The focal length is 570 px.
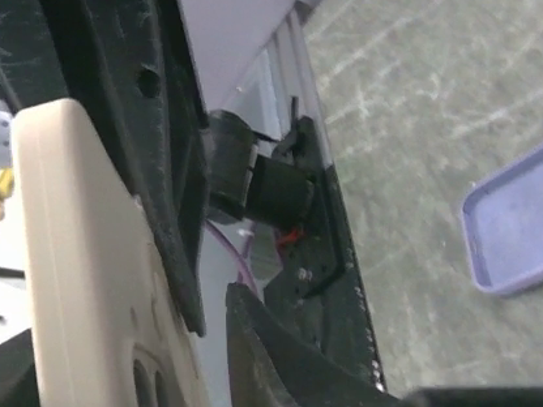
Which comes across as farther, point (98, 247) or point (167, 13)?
point (167, 13)

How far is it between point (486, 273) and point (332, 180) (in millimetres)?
204

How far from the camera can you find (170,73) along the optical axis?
199mm

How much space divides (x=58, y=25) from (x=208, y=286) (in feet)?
1.82

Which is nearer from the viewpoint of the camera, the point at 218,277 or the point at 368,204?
the point at 368,204

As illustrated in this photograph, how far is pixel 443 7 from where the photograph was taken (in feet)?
1.61

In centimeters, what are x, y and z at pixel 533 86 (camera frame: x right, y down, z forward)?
(16.5, -7.4, 39.1)

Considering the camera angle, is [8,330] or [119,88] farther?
[8,330]

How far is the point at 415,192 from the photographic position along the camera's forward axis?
0.45 meters

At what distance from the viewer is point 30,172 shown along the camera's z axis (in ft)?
0.27

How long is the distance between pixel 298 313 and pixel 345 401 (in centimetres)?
45.7

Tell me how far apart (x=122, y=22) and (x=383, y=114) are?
374mm

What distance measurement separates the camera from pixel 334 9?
65.0 cm

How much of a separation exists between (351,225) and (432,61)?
0.15m

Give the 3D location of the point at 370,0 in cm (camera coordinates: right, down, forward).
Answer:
(9.6, -20.3, 59.1)

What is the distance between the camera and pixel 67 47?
0.560 ft

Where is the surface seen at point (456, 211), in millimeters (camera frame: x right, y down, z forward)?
(125, 6, 413)

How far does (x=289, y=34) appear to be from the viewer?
720mm

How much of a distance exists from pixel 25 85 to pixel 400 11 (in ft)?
1.45

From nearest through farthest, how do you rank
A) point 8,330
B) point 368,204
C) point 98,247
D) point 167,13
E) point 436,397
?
point 436,397 < point 98,247 < point 167,13 < point 368,204 < point 8,330

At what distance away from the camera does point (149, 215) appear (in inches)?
6.77

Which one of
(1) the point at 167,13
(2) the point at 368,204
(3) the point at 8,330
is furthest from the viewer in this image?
(3) the point at 8,330

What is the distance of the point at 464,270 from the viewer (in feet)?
1.28
